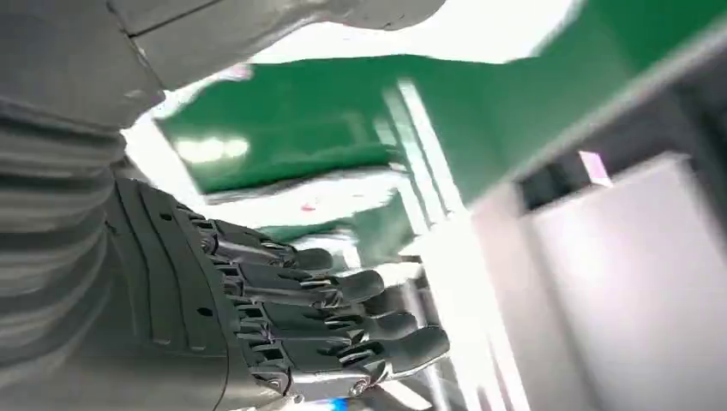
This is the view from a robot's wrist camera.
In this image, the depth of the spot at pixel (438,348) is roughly 17.1 cm.
